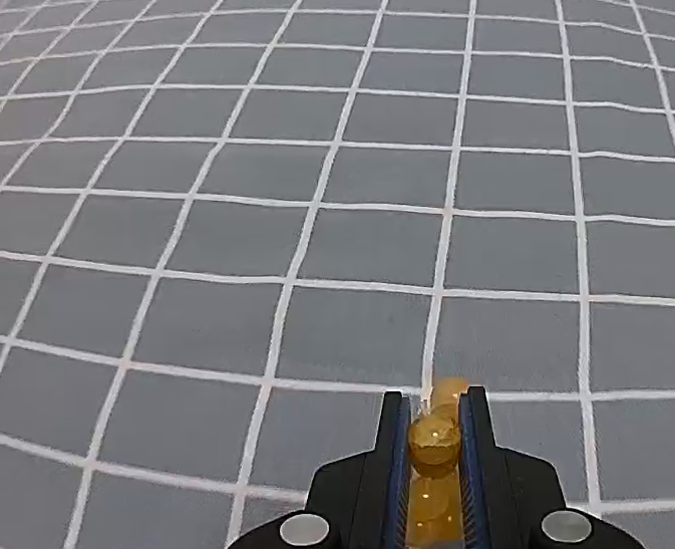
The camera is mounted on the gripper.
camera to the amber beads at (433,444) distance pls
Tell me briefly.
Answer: The amber beads at (433,444) appears at a camera distance of 0.110 m.
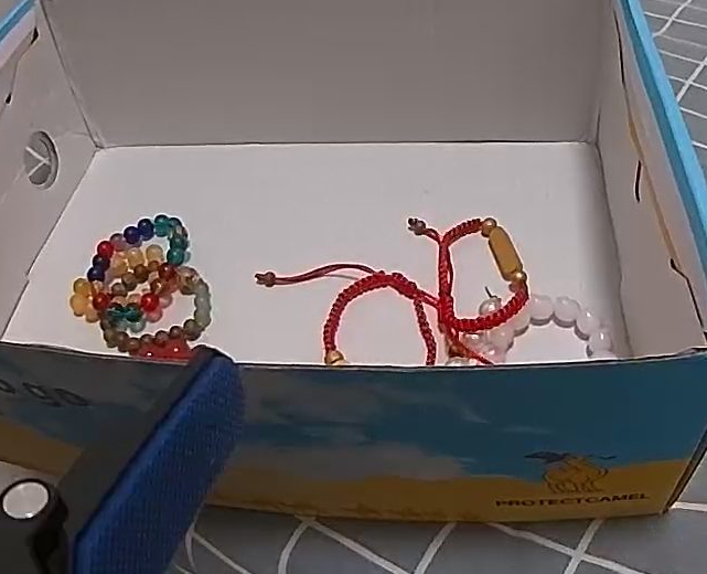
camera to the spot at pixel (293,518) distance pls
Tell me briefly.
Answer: The spot at pixel (293,518) appears at a camera distance of 0.261 m.
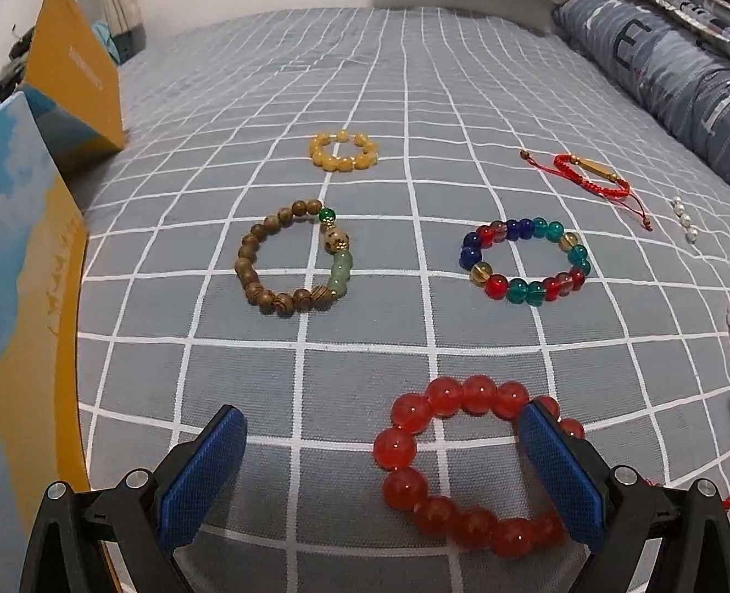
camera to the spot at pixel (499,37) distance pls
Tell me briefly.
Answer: The spot at pixel (499,37) appears at a camera distance of 0.642 m.
